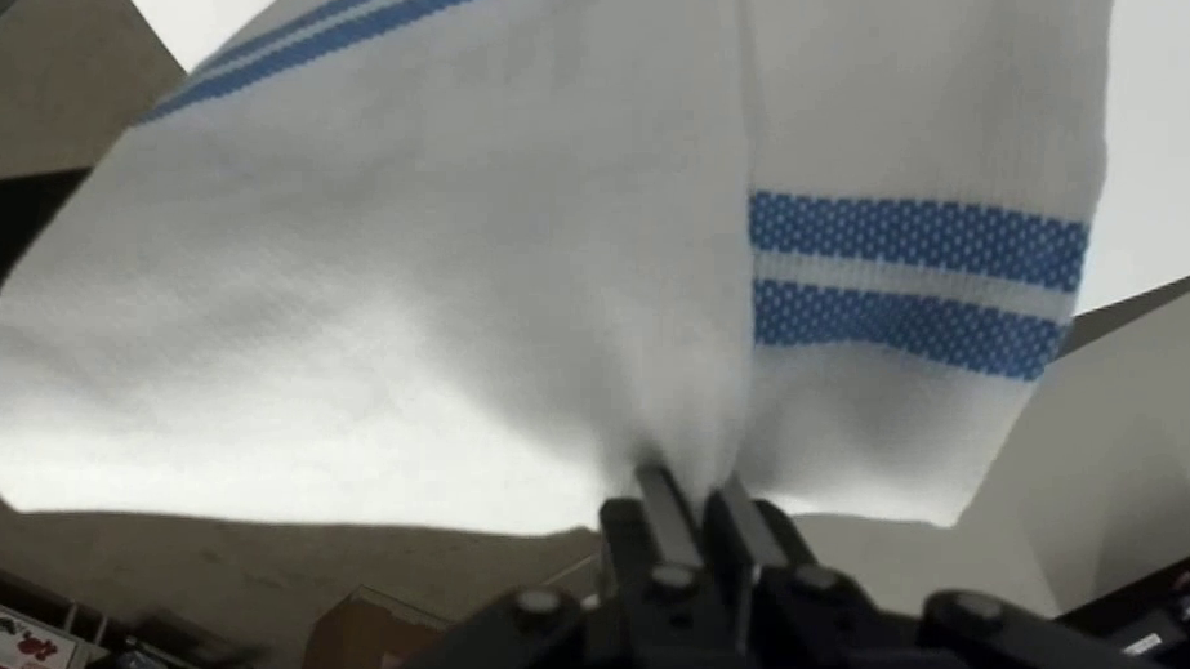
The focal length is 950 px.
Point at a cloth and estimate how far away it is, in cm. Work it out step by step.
Position in the image: (551, 224)
Edges: (31, 248), (1083, 248)
Size in the image = 1083 - 31 = 1052 px
Physical size ≈ 19.5 cm
Depth = focal length · physical size / size in the image = 950 · 19.5 / 1052 = 17.6 cm
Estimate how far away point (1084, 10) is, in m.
0.15
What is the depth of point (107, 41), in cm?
145.0
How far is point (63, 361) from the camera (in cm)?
18.1
